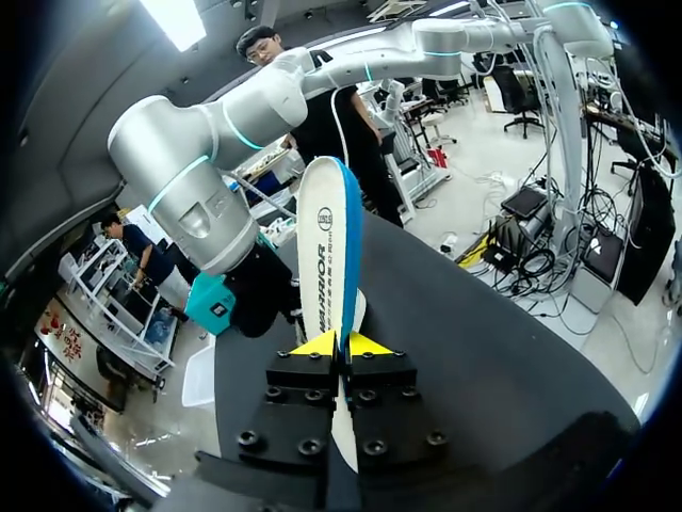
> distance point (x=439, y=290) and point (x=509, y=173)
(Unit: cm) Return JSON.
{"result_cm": 200.4}
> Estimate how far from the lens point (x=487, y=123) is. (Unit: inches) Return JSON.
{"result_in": 99.9}
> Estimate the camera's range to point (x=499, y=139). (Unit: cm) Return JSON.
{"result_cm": 208.7}
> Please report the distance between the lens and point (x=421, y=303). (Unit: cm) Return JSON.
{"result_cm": 40.3}
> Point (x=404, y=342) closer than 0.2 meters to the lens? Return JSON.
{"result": false}
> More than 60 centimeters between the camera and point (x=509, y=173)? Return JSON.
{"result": true}
